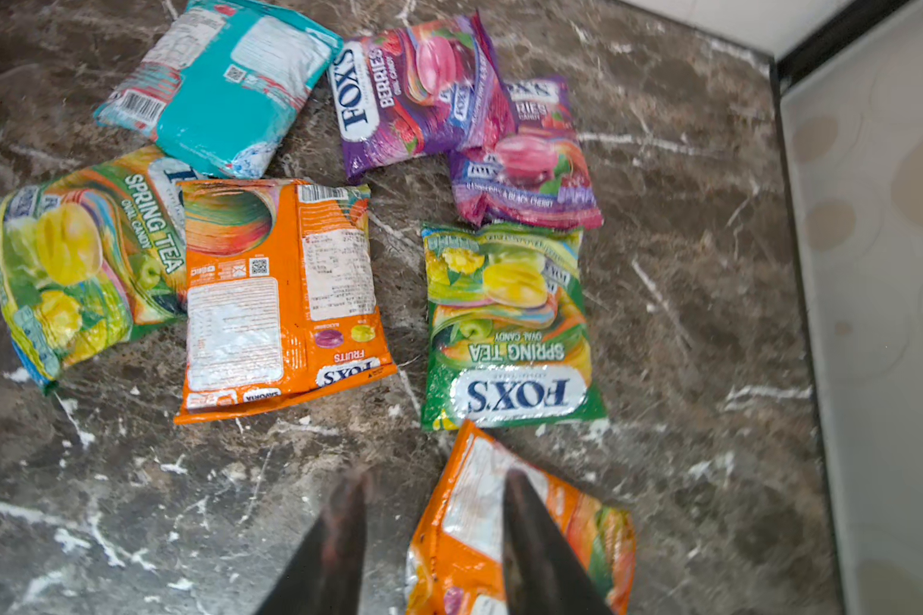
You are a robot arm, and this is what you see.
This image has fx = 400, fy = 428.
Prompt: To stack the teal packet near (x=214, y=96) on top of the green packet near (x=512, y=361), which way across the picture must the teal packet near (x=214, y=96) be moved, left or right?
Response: Right

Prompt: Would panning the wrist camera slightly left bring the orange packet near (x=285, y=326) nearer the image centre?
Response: Yes

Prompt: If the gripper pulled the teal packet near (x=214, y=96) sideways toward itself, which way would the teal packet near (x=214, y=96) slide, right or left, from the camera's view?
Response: Right

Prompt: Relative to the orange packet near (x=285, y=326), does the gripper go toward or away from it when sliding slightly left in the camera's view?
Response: Toward

